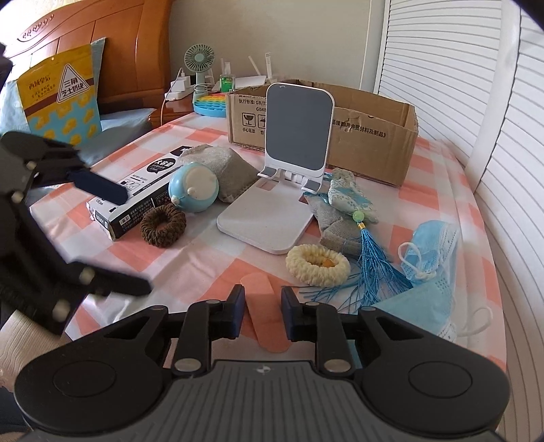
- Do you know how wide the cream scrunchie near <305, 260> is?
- ~46 mm
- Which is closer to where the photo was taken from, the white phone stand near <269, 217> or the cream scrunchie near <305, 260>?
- The cream scrunchie
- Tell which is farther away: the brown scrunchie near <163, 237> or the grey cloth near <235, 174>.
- The grey cloth
